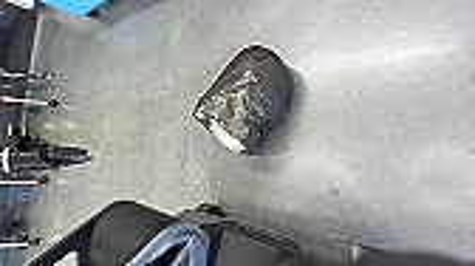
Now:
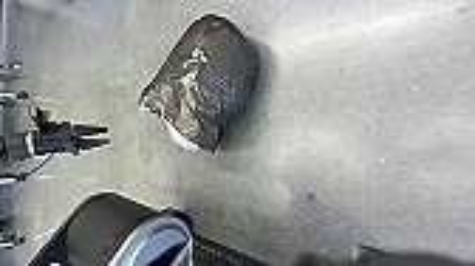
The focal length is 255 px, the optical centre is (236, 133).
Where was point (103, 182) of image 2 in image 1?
[135, 184]
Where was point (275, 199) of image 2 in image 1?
[303, 195]
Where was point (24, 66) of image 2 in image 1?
[55, 77]
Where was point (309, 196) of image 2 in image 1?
[333, 191]
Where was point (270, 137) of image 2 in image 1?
[300, 144]
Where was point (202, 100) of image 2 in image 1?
[251, 110]
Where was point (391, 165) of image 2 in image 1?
[400, 166]
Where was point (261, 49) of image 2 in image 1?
[294, 74]
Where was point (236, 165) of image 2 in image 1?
[269, 167]
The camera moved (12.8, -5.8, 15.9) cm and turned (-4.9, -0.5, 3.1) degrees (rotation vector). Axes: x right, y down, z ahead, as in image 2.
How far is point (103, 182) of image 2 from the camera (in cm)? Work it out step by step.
In image 1: (135, 184)
Lens distortion: small
Without the rotation = (135, 184) rotated by (4.9, 0.5, -3.1) degrees = (141, 167)
Parallax in x = 141 - 103 = 38 px
Pixels from centre = 141 - 236 = -95 px
Depth = (focal length · move right - pixels from centre · move ahead) / parallax = (255 · 12.8 - (-95) · 15.9) / 38 = (3264 - (-1510.5)) / 38 = 4774.5 / 38 = 125.6 cm
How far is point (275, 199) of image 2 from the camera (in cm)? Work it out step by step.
In image 1: (303, 195)
Lens distortion: small
Without the rotation = (303, 195) rotated by (4.9, 0.5, -3.1) degrees = (307, 169)
Parallax in x = 307 - 275 = 32 px
Pixels from centre = 307 - 236 = 71 px
Depth = (focal length · move right - pixels from centre · move ahead) / parallax = (255 · 12.8 - 71 · 15.9) / 32 = (3264 - 1128.9) / 32 = 2135.1 / 32 = 66.7 cm
